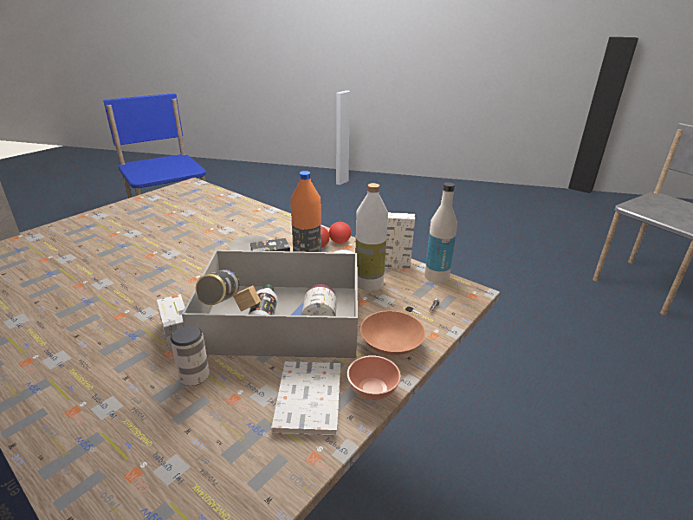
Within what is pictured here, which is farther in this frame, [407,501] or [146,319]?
[407,501]

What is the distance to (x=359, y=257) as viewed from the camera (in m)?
1.327

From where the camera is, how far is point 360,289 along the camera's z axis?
137.2 cm

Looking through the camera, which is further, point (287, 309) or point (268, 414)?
point (287, 309)

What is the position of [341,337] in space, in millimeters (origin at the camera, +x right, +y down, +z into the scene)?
(-11, 181, 1086)

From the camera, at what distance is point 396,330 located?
1199 mm

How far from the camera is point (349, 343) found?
43.09 inches

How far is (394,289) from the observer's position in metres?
1.377

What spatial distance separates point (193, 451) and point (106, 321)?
0.521m

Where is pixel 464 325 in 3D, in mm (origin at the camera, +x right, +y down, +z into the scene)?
(313, 173, 1233)

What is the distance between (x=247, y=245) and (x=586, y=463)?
4.651 ft

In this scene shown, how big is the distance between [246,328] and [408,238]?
1.928 ft

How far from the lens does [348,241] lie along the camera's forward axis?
1.631m

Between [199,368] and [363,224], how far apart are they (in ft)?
1.818

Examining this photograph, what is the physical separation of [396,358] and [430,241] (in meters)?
0.403

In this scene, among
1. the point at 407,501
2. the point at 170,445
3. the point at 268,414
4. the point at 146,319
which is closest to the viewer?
the point at 170,445

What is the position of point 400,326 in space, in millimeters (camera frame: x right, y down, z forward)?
(140, 171, 1201)

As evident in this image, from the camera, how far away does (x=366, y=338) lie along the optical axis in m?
1.147

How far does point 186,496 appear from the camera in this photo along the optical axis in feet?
2.652

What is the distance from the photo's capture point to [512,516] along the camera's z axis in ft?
4.858

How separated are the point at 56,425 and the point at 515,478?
1.399 m

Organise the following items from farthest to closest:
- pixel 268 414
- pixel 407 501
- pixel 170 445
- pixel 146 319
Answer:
pixel 407 501 → pixel 146 319 → pixel 268 414 → pixel 170 445

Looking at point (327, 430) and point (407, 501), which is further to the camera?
point (407, 501)
